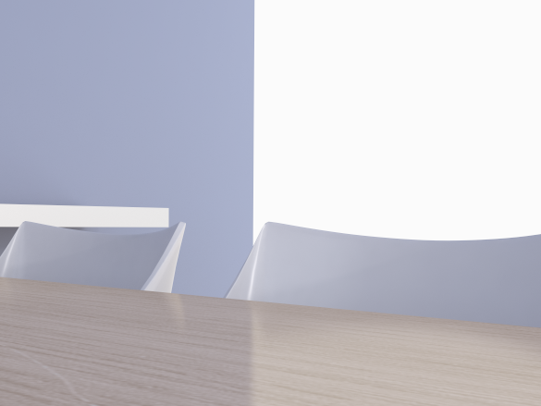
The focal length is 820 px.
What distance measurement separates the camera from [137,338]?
19.6 inches

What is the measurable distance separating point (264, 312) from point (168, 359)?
239mm

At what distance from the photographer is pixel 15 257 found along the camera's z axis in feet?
4.74

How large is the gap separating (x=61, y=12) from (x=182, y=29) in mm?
567

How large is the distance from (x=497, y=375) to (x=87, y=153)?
268cm

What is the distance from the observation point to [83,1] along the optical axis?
116 inches

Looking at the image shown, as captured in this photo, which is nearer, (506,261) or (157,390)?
(157,390)

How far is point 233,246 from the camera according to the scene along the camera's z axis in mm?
3491

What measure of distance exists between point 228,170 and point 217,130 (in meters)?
0.18

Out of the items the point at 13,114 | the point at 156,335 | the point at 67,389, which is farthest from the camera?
the point at 13,114

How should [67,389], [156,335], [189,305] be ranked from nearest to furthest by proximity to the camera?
1. [67,389]
2. [156,335]
3. [189,305]

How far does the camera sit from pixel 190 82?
10.9 feet

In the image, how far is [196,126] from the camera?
3.34 m

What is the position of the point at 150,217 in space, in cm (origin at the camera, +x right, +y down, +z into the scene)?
(-38, 5, 256)

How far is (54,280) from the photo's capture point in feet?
4.65

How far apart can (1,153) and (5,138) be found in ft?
0.18

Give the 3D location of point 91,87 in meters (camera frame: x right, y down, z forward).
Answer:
(-0.65, -0.42, 2.96)

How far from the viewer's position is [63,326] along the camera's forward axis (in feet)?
1.82

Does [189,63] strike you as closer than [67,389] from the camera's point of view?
No

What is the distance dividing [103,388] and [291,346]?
0.15 metres

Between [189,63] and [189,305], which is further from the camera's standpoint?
[189,63]

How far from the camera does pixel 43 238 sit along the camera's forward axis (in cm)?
145

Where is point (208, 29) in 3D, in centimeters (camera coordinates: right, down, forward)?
(-26, -71, 340)
